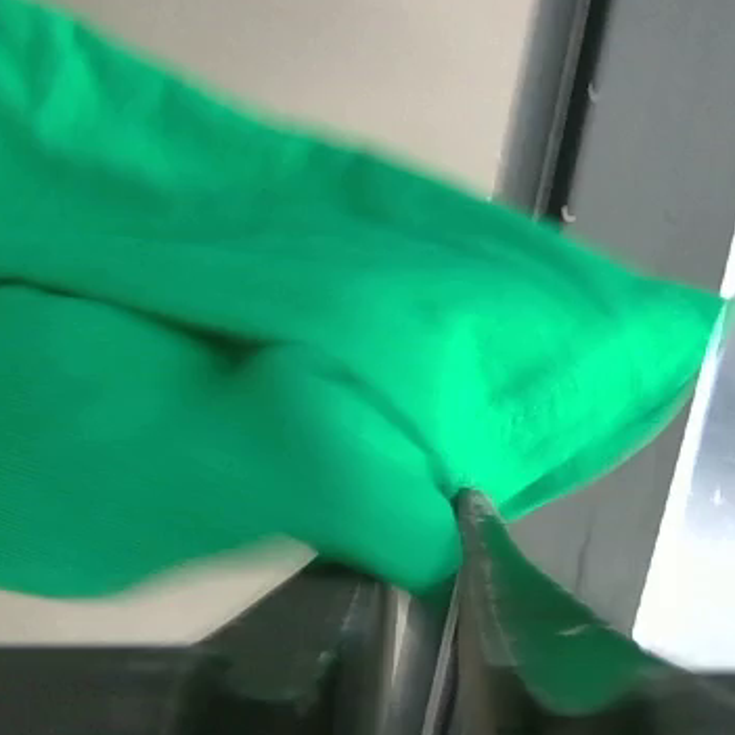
Right now, the green t-shirt @ 160,367 is 8.4 centimeters from the gripper tips.
